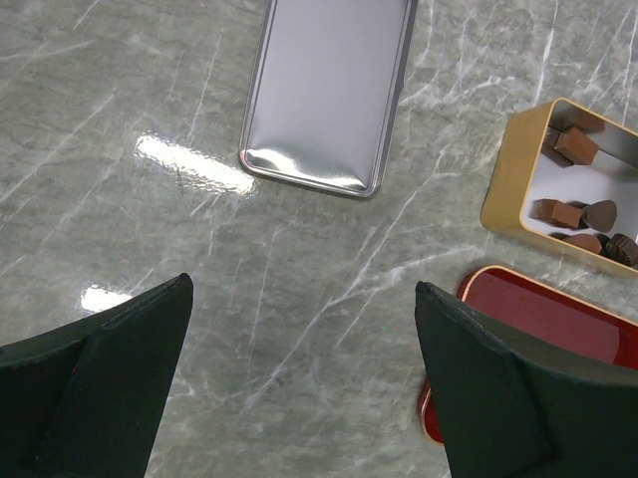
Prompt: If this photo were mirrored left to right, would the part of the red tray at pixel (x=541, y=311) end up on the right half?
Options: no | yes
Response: no

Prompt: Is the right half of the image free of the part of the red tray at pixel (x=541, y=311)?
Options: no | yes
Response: no

